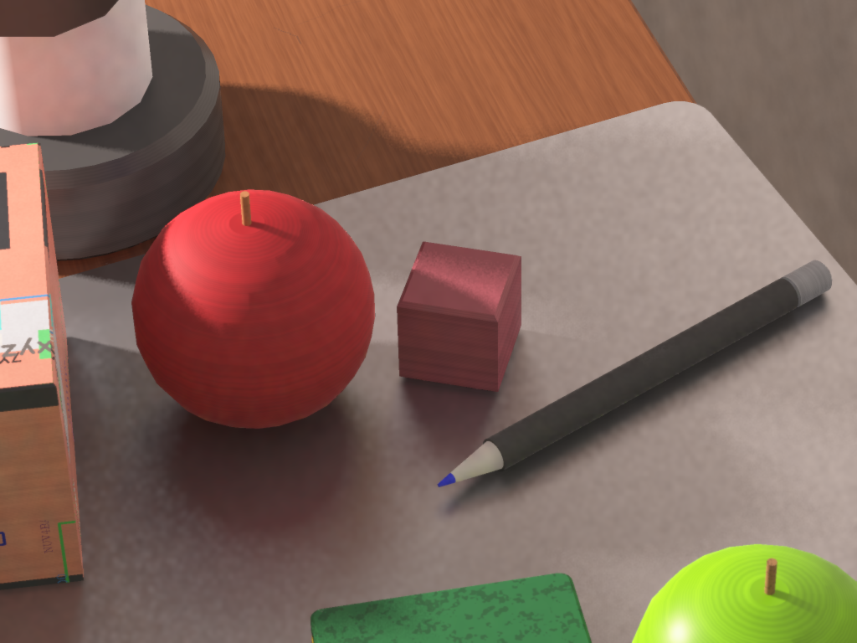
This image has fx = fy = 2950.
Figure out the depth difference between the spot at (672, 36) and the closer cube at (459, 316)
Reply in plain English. It's 96.4cm farther away.
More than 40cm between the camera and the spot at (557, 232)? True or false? True
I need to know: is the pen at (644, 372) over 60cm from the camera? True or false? True
